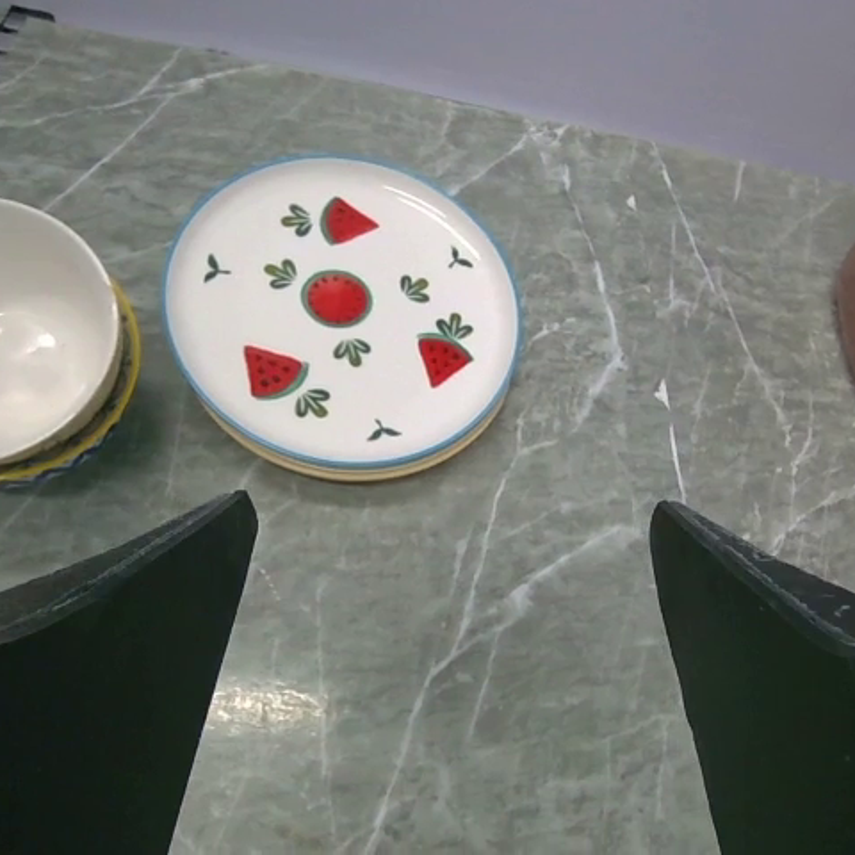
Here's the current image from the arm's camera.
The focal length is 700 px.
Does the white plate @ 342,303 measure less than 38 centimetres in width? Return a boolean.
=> true
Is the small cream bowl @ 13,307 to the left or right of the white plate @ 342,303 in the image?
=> left
